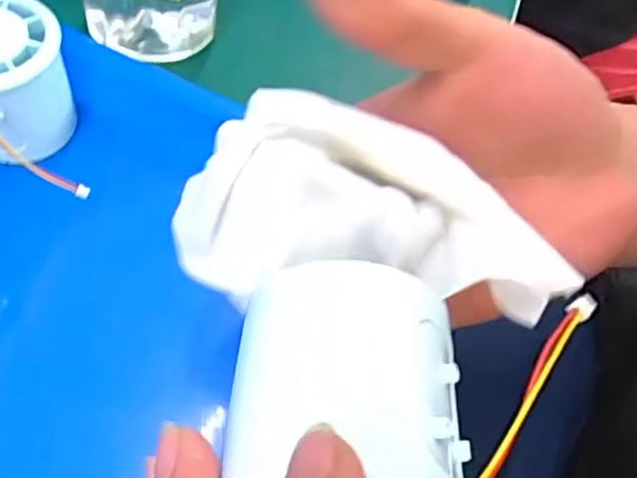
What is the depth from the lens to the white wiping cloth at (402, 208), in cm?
18.8
